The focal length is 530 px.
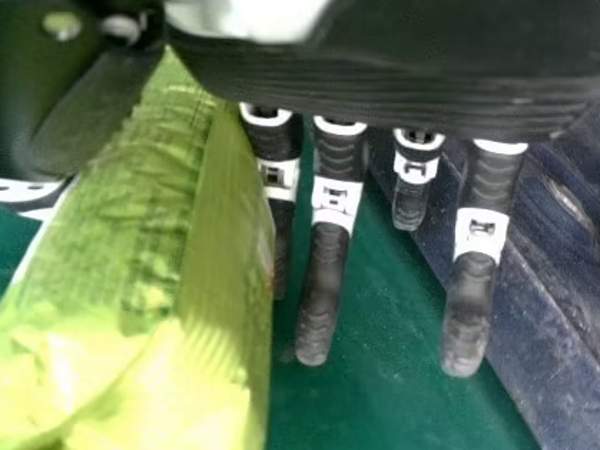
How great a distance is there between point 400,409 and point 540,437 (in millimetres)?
59

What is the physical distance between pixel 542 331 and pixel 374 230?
8.7 centimetres

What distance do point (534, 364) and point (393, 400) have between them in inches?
2.31

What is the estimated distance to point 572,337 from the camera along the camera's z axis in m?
0.17

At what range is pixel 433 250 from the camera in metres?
0.23

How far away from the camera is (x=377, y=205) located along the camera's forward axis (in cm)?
24.8

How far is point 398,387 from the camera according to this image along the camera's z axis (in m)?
0.17

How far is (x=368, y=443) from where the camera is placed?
149 mm

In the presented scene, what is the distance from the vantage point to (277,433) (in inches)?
5.36

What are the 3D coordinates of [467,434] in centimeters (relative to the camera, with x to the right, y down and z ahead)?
(5.8, 7.5, 17.0)

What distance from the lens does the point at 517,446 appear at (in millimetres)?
175

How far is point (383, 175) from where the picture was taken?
25.3 centimetres

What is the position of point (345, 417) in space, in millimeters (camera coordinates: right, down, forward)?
(13, 58, 152)

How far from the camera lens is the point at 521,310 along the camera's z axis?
0.617 feet

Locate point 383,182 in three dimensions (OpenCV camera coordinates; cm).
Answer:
(4.0, -2.1, 25.4)
